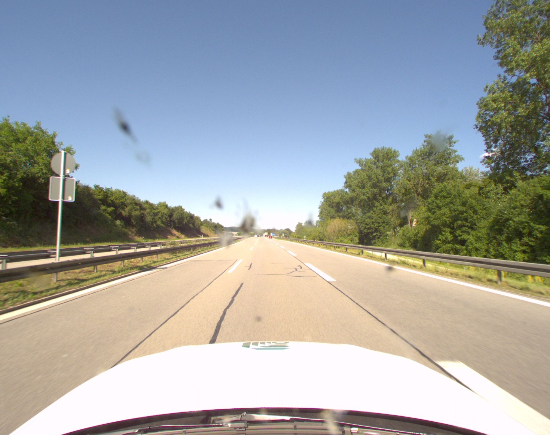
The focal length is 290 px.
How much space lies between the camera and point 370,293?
292 inches

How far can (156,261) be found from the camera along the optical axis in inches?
577

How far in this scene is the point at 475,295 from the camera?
710 cm

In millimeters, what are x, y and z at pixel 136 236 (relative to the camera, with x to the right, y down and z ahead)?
(-27733, 3880, 55719)

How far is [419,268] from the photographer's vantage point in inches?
496

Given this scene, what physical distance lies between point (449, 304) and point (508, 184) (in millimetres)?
41116

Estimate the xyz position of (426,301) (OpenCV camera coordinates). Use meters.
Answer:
(3.36, 1.85, 6.50)

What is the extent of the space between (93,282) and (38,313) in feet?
10.6

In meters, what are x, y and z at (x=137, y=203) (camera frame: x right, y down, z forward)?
(-30.77, -2.89, 62.69)

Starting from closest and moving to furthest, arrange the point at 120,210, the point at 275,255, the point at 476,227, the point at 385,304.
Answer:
the point at 385,304
the point at 275,255
the point at 476,227
the point at 120,210

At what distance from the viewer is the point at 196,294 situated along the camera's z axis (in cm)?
726

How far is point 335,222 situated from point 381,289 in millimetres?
62547

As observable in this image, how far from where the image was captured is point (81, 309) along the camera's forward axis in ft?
19.4

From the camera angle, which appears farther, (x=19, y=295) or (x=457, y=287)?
(x=457, y=287)

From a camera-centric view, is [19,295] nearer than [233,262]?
Yes

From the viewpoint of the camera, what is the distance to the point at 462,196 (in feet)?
132

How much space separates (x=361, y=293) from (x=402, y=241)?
63012 mm

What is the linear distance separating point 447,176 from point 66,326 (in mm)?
90198

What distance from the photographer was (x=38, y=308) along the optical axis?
600cm

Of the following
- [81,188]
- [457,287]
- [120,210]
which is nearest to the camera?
[457,287]

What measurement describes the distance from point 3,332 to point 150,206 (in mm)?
74551

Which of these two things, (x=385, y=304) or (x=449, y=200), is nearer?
(x=385, y=304)

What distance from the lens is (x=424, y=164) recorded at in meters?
81.4
